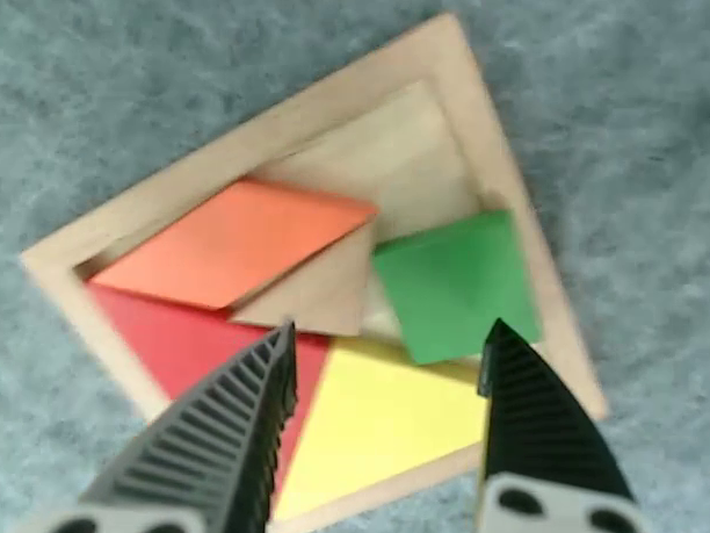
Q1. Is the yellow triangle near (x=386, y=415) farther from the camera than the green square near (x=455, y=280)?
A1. Yep.

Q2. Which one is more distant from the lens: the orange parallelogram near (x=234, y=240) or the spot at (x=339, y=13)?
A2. The orange parallelogram near (x=234, y=240).

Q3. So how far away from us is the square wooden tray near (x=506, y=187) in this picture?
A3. The depth is 12.2 cm.

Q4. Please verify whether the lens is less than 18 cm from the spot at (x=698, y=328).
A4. Yep.

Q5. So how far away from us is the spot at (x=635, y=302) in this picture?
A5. It's about 13.8 cm away.

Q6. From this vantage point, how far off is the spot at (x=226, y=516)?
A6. About 7.5 cm from the camera.

